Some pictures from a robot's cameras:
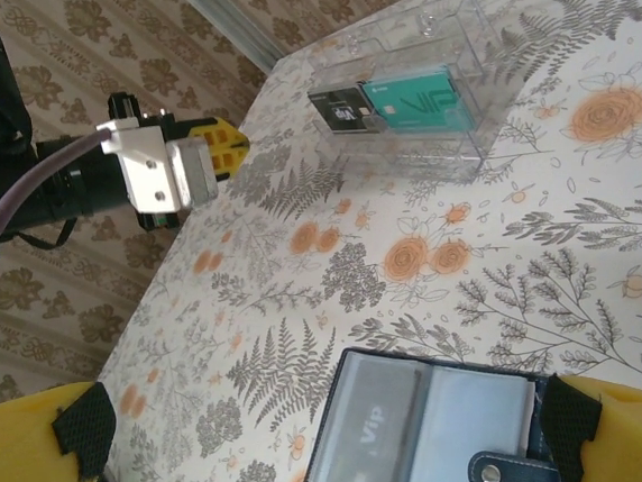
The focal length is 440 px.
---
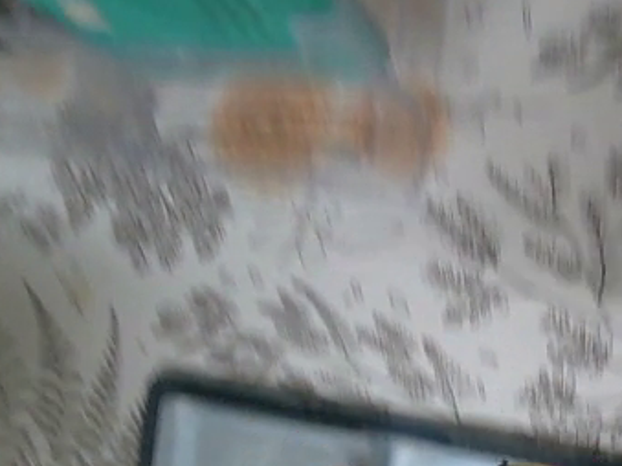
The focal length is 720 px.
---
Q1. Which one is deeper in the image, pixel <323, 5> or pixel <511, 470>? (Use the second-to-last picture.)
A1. Pixel <323, 5>

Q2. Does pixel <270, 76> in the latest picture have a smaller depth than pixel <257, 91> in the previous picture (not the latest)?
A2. Yes

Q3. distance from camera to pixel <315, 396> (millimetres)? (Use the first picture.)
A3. About 351 mm

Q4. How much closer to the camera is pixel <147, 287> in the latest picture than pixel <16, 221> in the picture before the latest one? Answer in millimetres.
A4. 46 mm

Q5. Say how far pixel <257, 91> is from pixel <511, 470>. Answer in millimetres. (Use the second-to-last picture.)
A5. About 839 mm

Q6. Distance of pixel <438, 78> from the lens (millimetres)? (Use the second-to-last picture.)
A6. About 320 mm

